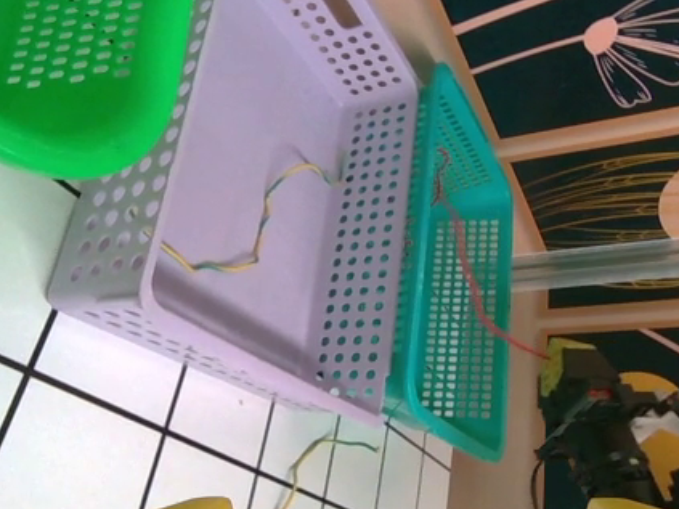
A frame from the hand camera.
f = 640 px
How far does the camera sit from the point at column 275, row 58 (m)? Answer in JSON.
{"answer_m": 0.554}
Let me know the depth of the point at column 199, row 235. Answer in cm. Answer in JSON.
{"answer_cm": 44.7}
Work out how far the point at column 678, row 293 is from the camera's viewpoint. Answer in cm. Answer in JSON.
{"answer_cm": 83.9}
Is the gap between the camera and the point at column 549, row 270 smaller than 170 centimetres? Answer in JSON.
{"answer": true}
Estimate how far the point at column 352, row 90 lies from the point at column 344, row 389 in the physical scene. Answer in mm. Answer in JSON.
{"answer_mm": 291}
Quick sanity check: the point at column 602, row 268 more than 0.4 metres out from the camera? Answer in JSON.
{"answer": true}
